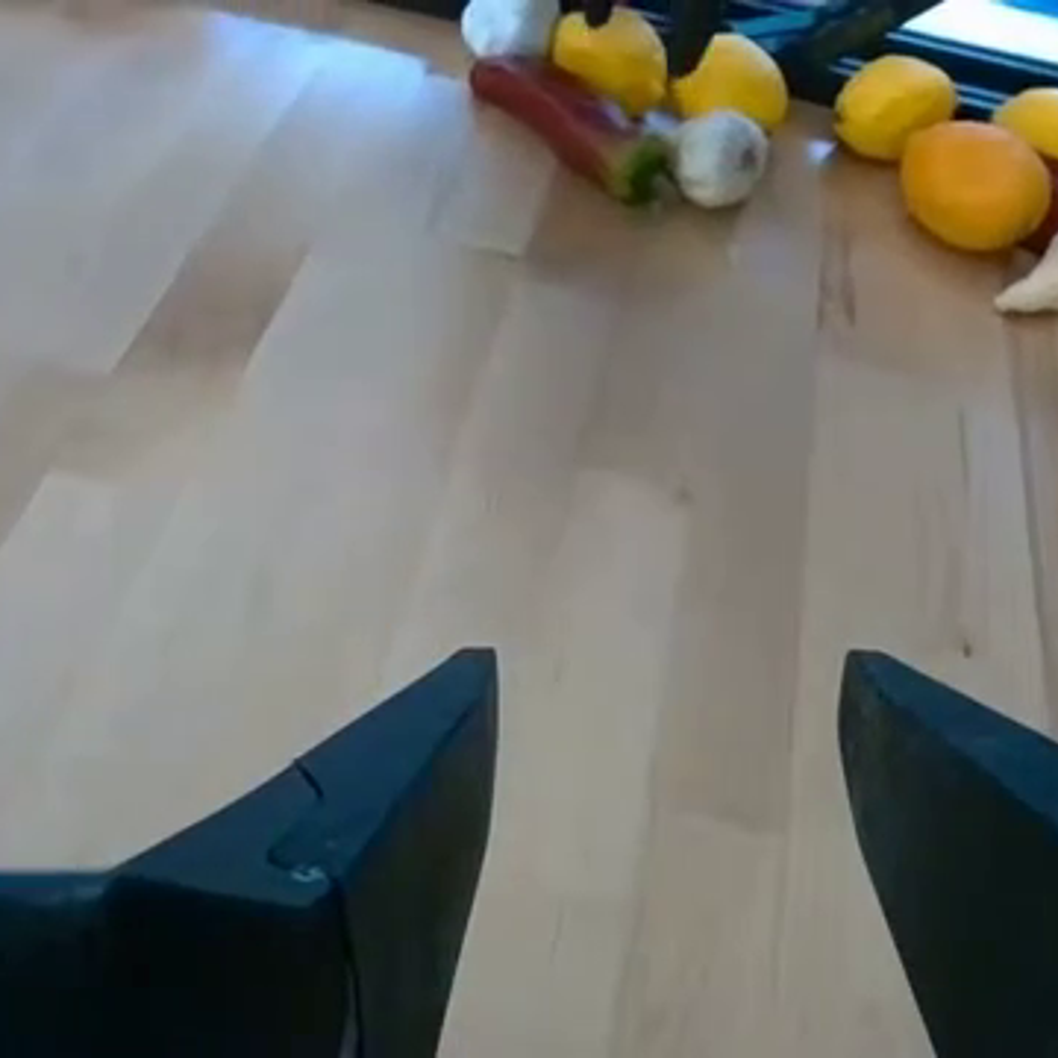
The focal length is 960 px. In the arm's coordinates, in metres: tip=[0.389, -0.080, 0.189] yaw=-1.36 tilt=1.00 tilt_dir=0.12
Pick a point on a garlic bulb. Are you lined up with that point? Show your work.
Garlic bulb: pixel (721, 136)
Going straight down, the gripper lands at: (524, 1021)
Error right in the picture ≈ 0.075 m
Error up in the picture ≈ 0.373 m
Picture right, in the arm's axes = (cos(yaw), sin(yaw)) = (cos(-1.36), sin(-1.36)) = (0.209, -0.978)
Picture up, in the arm's axes = (-sin(yaw), cos(yaw)) = (0.978, 0.209)
Move = error right × picture right + error up × picture up = 0.075 × (0.209, -0.978) + 0.373 × (0.978, 0.209) = (0.380, 0.005) m
Goal = tip + move = (0.389, -0.080) + (0.380, 0.005) = (0.769, -0.075) m
Distance to move = √(0.380² + 0.005²) = 0.380 m
Lined up (within 0.02 m)? 0.380 ≥ 0.02, so no
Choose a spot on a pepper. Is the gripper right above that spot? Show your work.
Pepper: pixel (603, 145)
Going straight down, the gripper lands at: (524, 1021)
Error right in the picture ≈ 0.021 m
Error up in the picture ≈ 0.378 m
Picture right, in the arm's axes = (cos(yaw), sin(yaw)) = (cos(-1.36), sin(-1.36)) = (0.209, -0.978)
Picture up, in the arm's axes = (-sin(yaw), cos(yaw)) = (0.978, 0.209)
Move = error right × picture right + error up × picture up = 0.021 × (0.209, -0.978) + 0.378 × (0.978, 0.209) = (0.374, 0.058) m
Goal = tip + move = (0.389, -0.080) + (0.374, 0.058) = (0.763, -0.022) m
Distance to move = √(0.374² + 0.058²) = 0.378 m
Lined up (within 0.02 m)? 0.378 ≥ 0.02, so no
